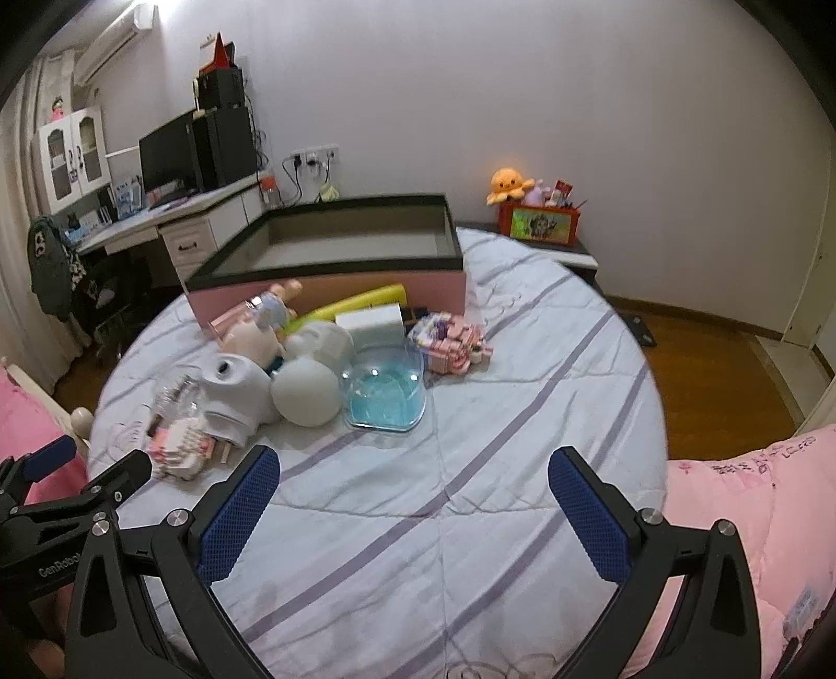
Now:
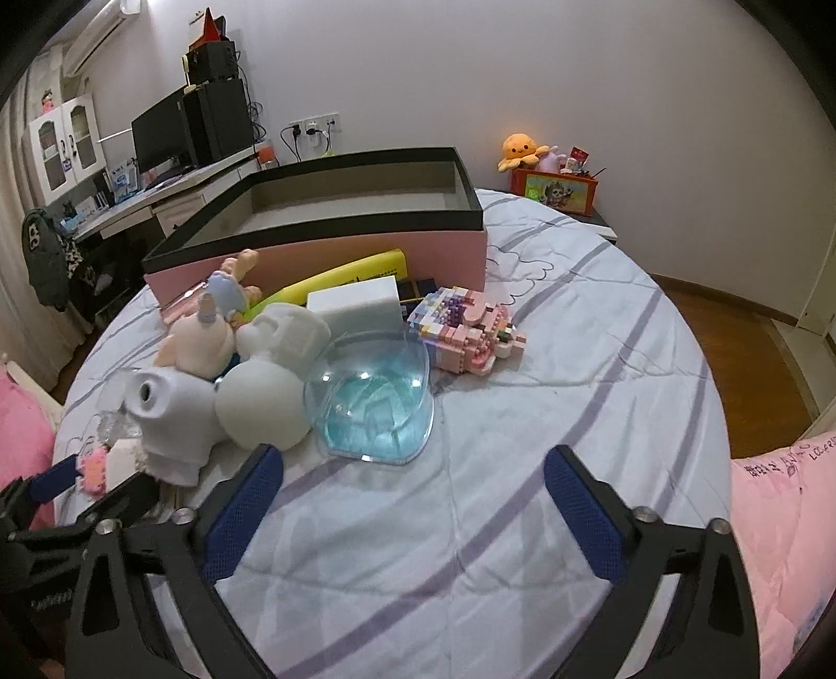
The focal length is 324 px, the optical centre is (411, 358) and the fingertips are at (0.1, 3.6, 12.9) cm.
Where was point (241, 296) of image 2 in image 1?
[285, 314]
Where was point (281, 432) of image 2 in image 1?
[322, 409]
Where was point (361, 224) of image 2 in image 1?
[371, 266]
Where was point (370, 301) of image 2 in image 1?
[381, 321]
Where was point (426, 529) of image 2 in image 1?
[423, 473]
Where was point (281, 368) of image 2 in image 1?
[322, 365]
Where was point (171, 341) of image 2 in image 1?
[231, 342]
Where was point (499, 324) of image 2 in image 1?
[473, 338]
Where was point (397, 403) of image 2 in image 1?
[400, 393]
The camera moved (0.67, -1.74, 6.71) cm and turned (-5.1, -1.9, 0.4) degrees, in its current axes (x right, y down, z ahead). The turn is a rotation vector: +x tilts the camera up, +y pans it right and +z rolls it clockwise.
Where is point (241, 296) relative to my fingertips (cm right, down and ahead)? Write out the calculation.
Same point in image 1: (285, 314)
Lens distortion: too large to triangulate
Depth ≈ 16.3 cm
Right of the camera ≈ -9.7 cm
Down from the camera ≈ -3.5 cm
Offset = (right, down, depth) − fingertips = (-9.7, -3.5, 16.3) − (0.1, 3.6, 12.9) = (-9.8, -7.1, 3.4) cm
Between the fingers? no
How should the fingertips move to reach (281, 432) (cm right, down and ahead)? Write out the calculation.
Same point in image 1: (322, 409)
Lens distortion: small
Without the rotation = (322, 409) rotated by (5.1, 1.9, -0.4) degrees = (335, 380)
Disparity in x = 335 − 281 = 54 px
Pixels from centre = 335 − 411 = -76 px
Depth = (focal length × move right − pixels from centre × move ahead) ÷ disparity = (324 × 0.67 − (-76) × 6.71) ÷ 54 = (217.08 − (-509.96)) ÷ 54 = 727.04 ÷ 54 = 13.5 cm
Right of the camera ≈ -5.9 cm
Down from the camera ≈ 3.3 cm
Offset = (right, down, depth) − fingertips = (-5.9, 3.3, 13.5) − (0.1, 3.6, 12.9) = (-6.0, -0.3, 0.6) cm
Between the fingers? no
